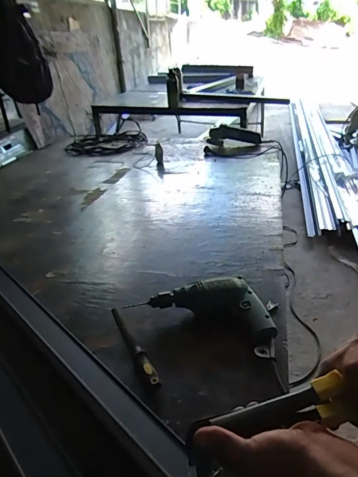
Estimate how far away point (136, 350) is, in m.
0.62
